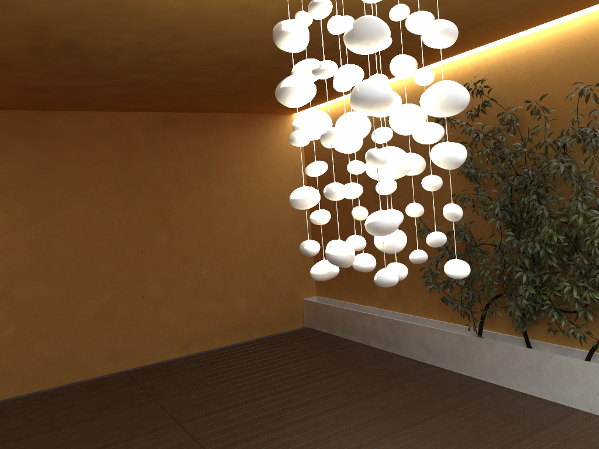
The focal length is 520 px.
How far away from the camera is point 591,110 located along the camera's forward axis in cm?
392

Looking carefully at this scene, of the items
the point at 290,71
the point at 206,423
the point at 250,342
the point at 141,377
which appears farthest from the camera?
the point at 250,342

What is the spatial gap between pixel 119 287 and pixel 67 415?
162 centimetres

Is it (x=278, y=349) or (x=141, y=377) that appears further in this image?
(x=278, y=349)

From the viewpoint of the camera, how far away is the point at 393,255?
5.97 metres

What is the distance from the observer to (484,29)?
13.3 ft

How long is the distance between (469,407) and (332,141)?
10.8 feet

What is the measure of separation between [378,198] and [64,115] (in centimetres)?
365

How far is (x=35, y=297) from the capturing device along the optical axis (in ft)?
18.2

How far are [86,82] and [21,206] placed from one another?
69.1 inches

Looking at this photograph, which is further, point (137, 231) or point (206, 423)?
point (137, 231)

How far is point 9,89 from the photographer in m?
4.61

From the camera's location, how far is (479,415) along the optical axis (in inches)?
159

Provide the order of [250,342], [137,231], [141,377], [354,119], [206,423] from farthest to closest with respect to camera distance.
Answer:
[250,342] > [137,231] > [141,377] > [206,423] > [354,119]

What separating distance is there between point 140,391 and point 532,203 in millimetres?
4058

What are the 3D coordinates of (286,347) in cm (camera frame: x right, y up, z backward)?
(-16, -151, -635)

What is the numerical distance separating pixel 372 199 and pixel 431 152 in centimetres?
450

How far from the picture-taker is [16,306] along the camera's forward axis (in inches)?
215

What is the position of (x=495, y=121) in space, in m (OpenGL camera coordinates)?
(1.76, 0.92, -4.64)

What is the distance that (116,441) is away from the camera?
4.14 m

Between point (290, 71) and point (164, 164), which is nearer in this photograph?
point (290, 71)

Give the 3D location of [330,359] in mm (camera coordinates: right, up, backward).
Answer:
(340, -1493, -5744)

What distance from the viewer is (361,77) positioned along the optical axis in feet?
7.04
